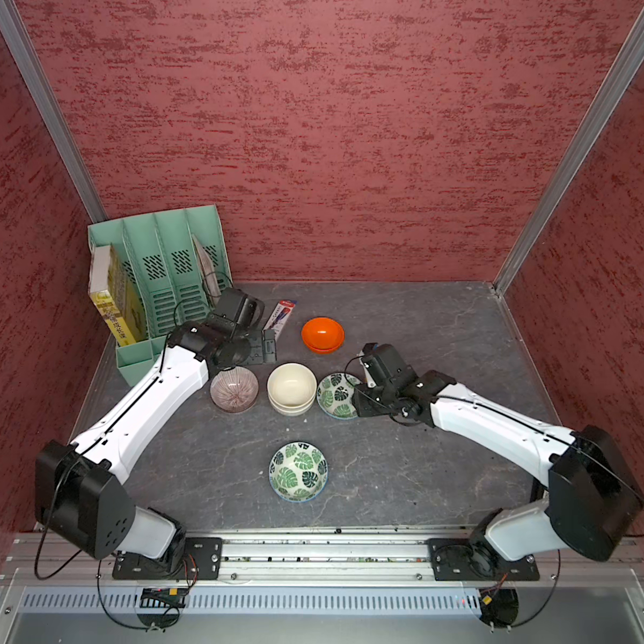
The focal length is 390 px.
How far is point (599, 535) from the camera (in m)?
0.427
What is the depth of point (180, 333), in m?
0.565
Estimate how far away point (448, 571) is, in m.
0.738
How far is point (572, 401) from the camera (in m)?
0.950
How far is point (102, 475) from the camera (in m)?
0.409
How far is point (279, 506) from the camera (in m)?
0.819
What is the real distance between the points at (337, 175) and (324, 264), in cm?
30.3
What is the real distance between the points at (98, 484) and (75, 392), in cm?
68.1
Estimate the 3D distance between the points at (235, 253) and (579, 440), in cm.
95.7
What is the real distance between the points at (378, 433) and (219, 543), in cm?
41.7
